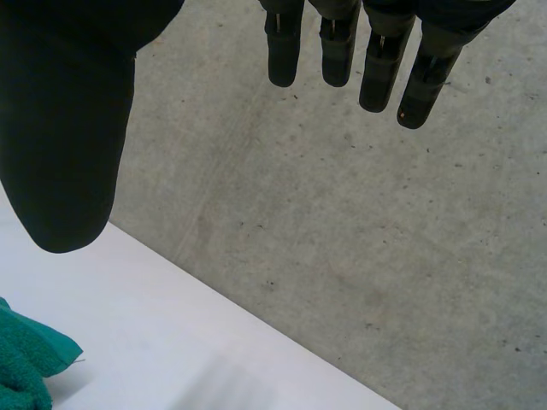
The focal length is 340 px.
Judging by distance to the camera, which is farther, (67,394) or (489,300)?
(489,300)

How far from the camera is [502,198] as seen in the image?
1.888 feet

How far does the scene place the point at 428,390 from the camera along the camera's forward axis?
61.8 cm

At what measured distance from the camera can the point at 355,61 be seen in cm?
61.6

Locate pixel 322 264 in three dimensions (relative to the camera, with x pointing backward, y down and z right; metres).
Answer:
(-0.653, 0.120, 0.101)

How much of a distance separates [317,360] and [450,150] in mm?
459

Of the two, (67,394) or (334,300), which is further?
(334,300)

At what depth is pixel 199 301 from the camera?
0.639 meters

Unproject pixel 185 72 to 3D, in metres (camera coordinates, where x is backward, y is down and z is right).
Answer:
(-0.700, -0.271, -0.176)

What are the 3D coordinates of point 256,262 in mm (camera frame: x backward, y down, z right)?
(-683, 122, -28)

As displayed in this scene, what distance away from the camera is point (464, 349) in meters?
0.601

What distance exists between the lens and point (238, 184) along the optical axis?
0.685m

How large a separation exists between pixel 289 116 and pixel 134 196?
1.247 feet

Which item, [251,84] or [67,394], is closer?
[67,394]

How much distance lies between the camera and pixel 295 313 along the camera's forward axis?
0.669m

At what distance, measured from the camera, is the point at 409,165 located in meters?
0.608

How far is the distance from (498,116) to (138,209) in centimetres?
72.2

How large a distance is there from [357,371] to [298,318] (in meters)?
0.149

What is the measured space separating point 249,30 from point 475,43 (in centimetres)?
40.9

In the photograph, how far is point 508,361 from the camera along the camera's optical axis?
1.919ft
